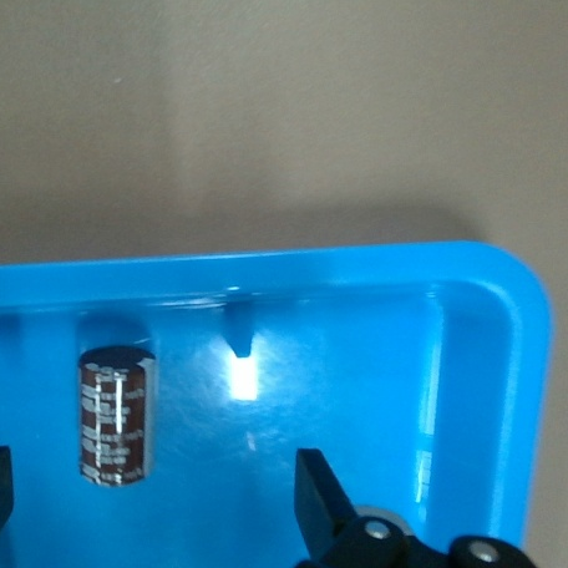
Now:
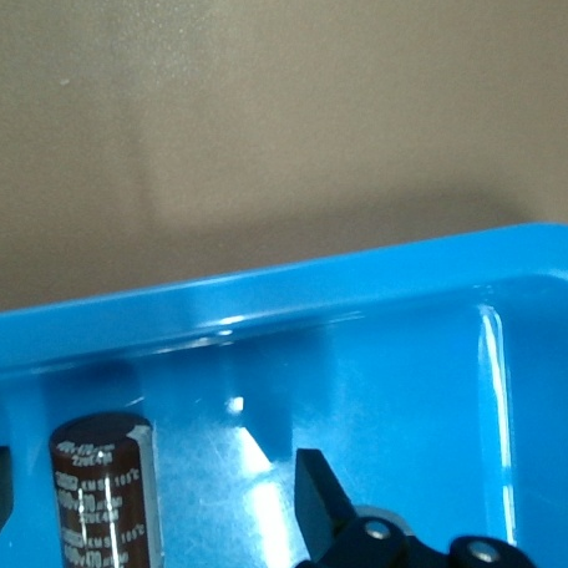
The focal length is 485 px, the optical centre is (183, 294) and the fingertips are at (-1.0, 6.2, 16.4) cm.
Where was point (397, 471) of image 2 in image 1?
[343, 419]
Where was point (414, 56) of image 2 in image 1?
[403, 89]
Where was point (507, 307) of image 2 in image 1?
[449, 302]
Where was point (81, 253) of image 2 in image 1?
[114, 220]
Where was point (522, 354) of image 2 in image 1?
[456, 342]
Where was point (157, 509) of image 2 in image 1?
[154, 422]
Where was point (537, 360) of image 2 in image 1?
[468, 350]
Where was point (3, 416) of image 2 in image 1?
[43, 338]
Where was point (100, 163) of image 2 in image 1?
[138, 149]
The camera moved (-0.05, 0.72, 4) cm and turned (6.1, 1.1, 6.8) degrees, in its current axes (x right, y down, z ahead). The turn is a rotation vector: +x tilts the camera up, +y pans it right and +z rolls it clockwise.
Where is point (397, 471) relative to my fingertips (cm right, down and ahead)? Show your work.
Match in image 1: (343, 419)
Lens distortion: small
With the camera's turn undone = (343, 419) rotated by (-6.1, -1.1, -6.8) degrees = (355, 455)
Shift in x = 355 - 397 = -42 px
Pixels from centre = 355 - 183 = 172 px
Depth = (focal length * move right - pixels from centre * move ahead) / shift = (485 * (-0.05) - 172 * 4) / (-42) = (-24.25 - 688) / (-42) = -712.25 / (-42) = 17.0 cm
Right of the camera = (x - centre x) * depth / focal length = (397 - 183) * 17.0 / 485 = 7.5 cm
Down from the camera = (y - centre y) * depth / focal length = (471 - 294) * 17.0 / 485 = 6.2 cm
From the fingertips = (right, down, depth) - fingertips = (7.5, 6.2, 17.0) - (-1.0, 6.2, 16.4) = (8.5, 0.0, 0.6) cm
Between the fingers? no
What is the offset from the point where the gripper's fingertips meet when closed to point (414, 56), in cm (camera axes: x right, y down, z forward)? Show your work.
Match in image 1: (403, 89)
Lens distortion: small
With the camera's turn undone = (403, 89) rotated by (-6.1, -1.1, -6.8) degrees = (362, 126)
Shift in y = 126 - 56 = 70 px
Pixels from centre = 126 - 294 = -168 px
Depth = (focal length * move down - pixels from centre * move ahead) / shift = (485 * 0.72 - (-168) * 4) / 70 = (349.2 - (-672)) / 70 = 1021.2 / 70 = 14.6 cm
Right of the camera = (x - centre x) * depth / focal length = (414 - 183) * 14.6 / 485 = 7.0 cm
Down from the camera = (y - centre y) * depth / focal length = (56 - 294) * 14.6 / 485 = -7.2 cm
From the fingertips = (right, down, depth) - fingertips = (7.0, -7.2, 14.6) - (-1.0, 6.2, 16.4) = (8.0, -13.4, -1.8) cm
Between the fingers? no
